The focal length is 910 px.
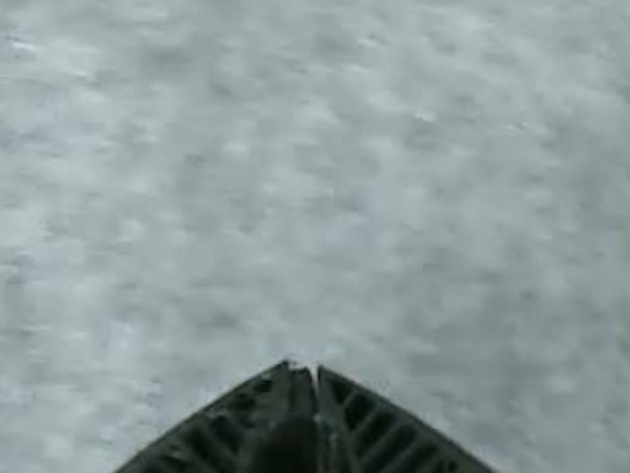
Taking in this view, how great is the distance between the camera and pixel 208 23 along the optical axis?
19.3 cm

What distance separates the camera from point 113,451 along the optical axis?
0.573 ft

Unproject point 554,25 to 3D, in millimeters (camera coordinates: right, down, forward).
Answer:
(53, -47, 201)

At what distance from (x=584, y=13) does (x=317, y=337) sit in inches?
3.71

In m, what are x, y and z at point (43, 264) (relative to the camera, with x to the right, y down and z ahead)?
(-0.052, 0.006, 0.181)

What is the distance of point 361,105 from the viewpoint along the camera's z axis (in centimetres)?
19.3

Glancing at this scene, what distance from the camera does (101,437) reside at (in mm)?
175

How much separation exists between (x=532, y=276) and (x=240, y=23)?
8.1 cm

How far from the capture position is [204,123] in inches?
7.42

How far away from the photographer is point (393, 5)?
19.8 cm

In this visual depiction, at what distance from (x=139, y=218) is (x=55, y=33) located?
41mm

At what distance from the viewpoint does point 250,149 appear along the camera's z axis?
0.19 meters

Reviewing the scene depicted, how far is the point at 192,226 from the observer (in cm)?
18.4

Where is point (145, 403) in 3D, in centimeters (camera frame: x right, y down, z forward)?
(-3.2, 3.2, 17.7)

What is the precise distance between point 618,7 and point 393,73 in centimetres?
5.5

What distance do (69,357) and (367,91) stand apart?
0.08 meters

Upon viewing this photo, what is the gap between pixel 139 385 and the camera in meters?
0.18

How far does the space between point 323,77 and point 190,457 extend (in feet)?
0.34
